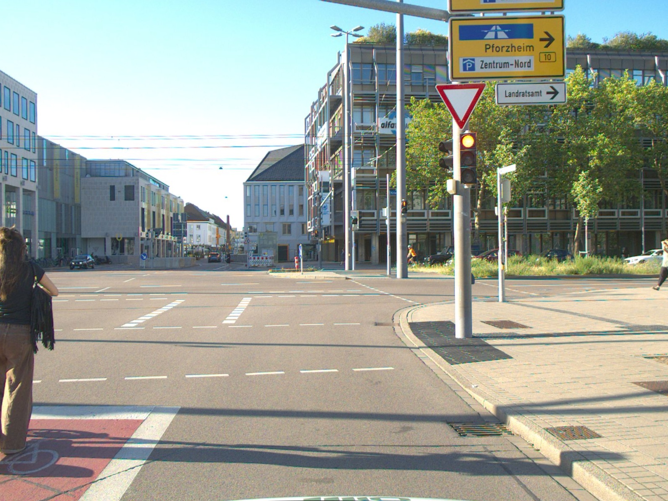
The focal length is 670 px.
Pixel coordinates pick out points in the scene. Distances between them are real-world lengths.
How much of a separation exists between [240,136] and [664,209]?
5316 cm

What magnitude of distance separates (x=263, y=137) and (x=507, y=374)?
27488mm

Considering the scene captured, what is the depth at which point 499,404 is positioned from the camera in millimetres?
6549

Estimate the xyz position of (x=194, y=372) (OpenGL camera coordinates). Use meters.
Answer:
(-1.71, -1.43, -8.25)

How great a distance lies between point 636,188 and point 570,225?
33.6 feet

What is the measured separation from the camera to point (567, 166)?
192 ft

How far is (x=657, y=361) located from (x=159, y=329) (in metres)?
8.16

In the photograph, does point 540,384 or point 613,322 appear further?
point 613,322

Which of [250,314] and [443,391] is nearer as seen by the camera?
[443,391]

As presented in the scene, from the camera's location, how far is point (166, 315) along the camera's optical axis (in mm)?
14979

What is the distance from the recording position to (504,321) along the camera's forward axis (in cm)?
1353

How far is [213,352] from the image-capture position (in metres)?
9.69

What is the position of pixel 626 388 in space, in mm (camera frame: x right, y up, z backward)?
(3008, -1358, -7006)

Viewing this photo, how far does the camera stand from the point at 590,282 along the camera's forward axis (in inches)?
1047

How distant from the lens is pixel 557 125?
64.4 metres

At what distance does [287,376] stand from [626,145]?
57022 millimetres

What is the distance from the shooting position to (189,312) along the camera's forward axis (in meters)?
15.6

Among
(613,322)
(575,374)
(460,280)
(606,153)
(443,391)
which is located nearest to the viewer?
(443,391)

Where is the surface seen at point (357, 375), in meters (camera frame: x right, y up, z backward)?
(0.28, -1.43, -8.06)

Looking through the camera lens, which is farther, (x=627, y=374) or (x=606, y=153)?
(x=606, y=153)

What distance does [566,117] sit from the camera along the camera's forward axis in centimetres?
6097

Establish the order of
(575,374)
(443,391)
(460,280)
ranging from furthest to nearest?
(460,280)
(575,374)
(443,391)

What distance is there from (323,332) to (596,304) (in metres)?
8.17
